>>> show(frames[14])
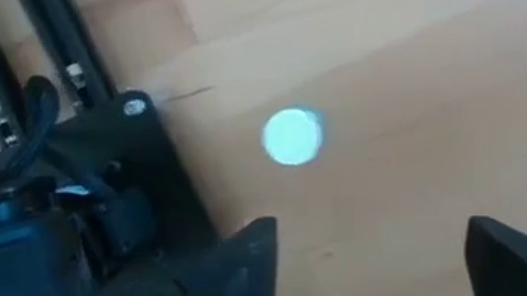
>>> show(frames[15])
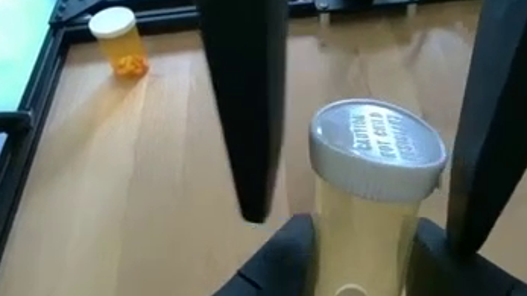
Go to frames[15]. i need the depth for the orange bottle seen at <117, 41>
The orange bottle seen at <117, 41> has a depth from the camera of 20.1 inches.
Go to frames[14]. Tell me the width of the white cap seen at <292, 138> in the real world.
A grasp on the white cap seen at <292, 138> requires a jaw opening of about 1.2 inches.
